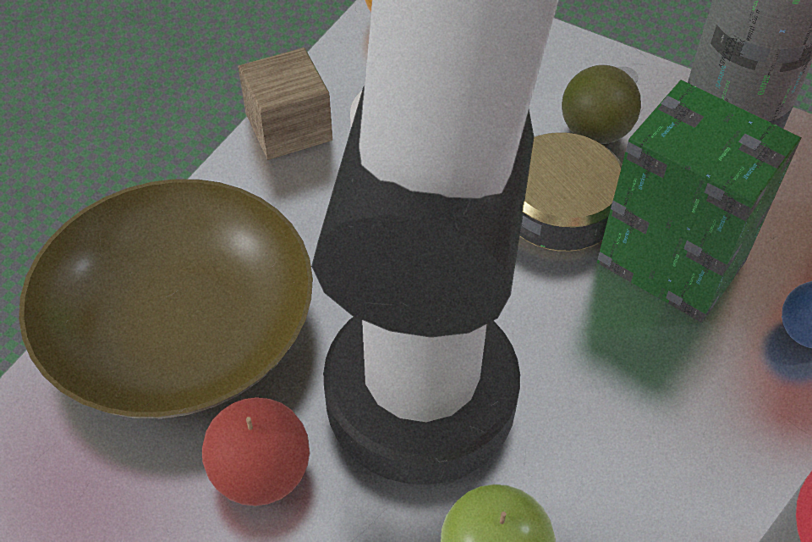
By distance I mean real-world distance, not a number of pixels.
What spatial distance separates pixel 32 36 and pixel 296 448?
1866 mm

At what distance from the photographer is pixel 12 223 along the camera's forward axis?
1.883m

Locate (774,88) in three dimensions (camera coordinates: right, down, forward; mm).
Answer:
(248, -123, 697)

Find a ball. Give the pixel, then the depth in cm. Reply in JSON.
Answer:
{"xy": [601, 103], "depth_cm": 72.1}

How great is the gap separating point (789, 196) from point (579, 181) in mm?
161

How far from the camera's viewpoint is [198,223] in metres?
0.696

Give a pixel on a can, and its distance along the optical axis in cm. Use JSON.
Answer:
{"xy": [568, 191], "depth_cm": 69.1}

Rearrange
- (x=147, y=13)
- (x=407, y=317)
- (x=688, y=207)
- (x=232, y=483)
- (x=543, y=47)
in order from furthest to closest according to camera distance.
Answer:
(x=147, y=13)
(x=688, y=207)
(x=232, y=483)
(x=407, y=317)
(x=543, y=47)

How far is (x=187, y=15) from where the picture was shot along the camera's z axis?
2.224 meters

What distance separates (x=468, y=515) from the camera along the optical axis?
0.537 metres

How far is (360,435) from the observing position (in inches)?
22.98

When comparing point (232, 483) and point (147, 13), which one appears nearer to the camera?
point (232, 483)

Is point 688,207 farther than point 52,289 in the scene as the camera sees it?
No

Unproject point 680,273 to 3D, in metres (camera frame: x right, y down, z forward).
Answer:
(0.173, 0.001, 0.651)

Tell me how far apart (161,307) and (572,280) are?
0.271 metres

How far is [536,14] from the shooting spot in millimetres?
362

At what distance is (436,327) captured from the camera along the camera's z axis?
481 mm

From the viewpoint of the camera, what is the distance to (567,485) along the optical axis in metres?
0.603

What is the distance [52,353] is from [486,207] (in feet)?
1.055
